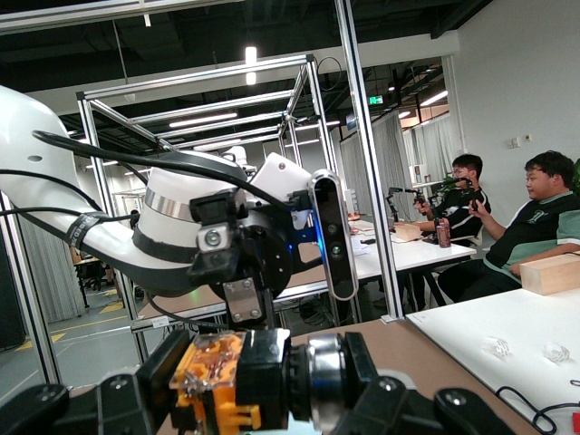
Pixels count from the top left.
point (557, 161) distance to camera (m): 1.93
point (444, 373)/point (468, 222) farther from lens: point (468, 222)
point (354, 100) camera distance (m): 1.18
point (66, 140) z distance from camera (m): 0.30
point (128, 389) range from camera (m): 0.11
dist point (128, 389) to point (557, 161) (m): 2.40
estimated depth of point (389, 293) (m): 1.22
